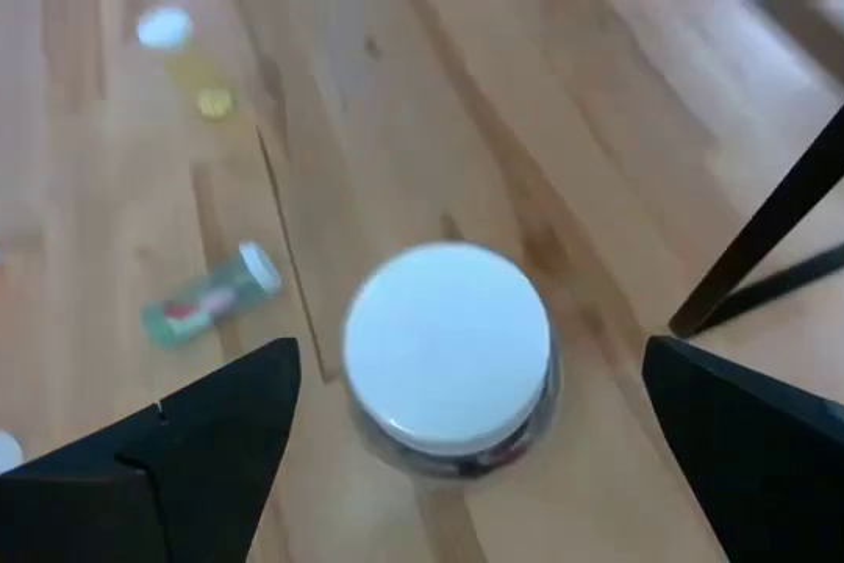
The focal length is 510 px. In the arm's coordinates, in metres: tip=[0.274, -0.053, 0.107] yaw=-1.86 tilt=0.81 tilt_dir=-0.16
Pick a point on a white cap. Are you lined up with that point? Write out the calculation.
White cap: at (447, 344)
Where the gripper would land if it went straight down: (488, 381)
Gap right in the image ~ -0.010 m
Gap up in the image ~ 0.010 m
Image right, in the arm's axes = (cos(yaw), sin(yaw)) = (cos(-1.86), sin(-1.86)) = (-0.285, -0.958)
Image up, in the arm's axes = (-sin(yaw), cos(yaw)) = (0.958, -0.285)
Move = gap right * image right + gap up * image up = -0.010 * (-0.285, -0.958) + 0.010 * (0.958, -0.285) = (0.012, 0.007) m
Target = tip + move = (0.274, -0.053) + (0.012, 0.007) = (0.286, -0.046) m
Distance to move = sqrt(0.012**2 + 0.007**2) = 0.014 m
Lined up (within 0.02 m)? 0.014 < 0.02, so yes
